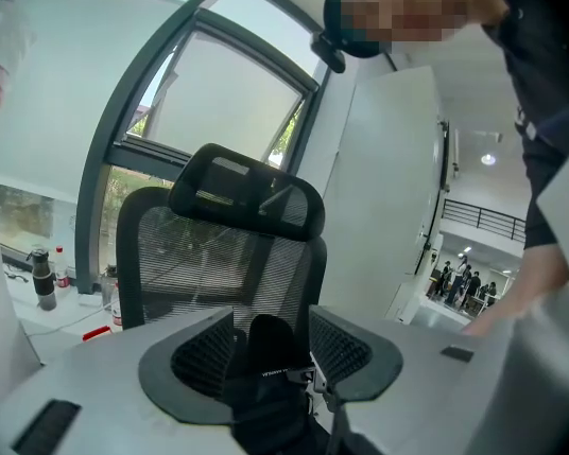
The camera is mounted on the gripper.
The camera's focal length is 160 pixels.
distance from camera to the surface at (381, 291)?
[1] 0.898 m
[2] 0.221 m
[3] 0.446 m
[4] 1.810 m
[3]
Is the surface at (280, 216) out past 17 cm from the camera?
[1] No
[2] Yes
[2]
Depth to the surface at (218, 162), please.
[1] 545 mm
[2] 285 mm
[2]
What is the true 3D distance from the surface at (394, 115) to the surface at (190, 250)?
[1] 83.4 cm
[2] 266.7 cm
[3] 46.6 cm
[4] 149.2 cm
[1]
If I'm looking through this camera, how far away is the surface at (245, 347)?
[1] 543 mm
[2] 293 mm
[2]
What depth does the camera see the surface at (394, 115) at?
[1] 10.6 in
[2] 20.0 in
[2]
